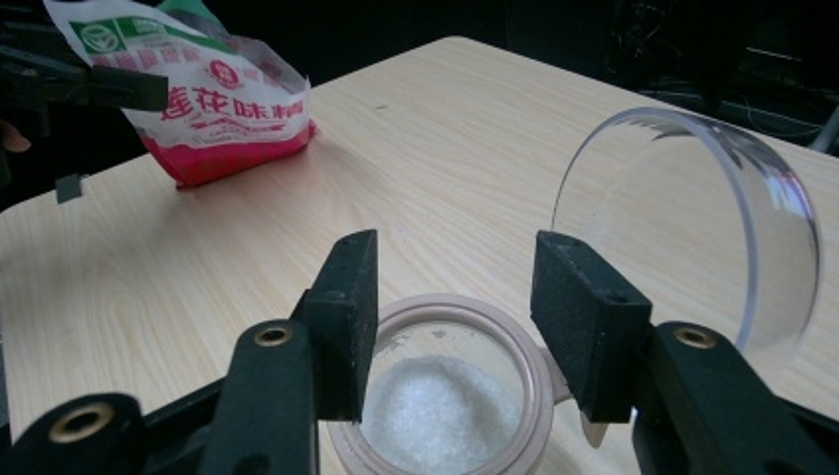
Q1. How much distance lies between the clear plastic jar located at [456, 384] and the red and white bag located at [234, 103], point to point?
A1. 28.4 cm

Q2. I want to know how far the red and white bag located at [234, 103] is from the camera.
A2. 34.0 cm

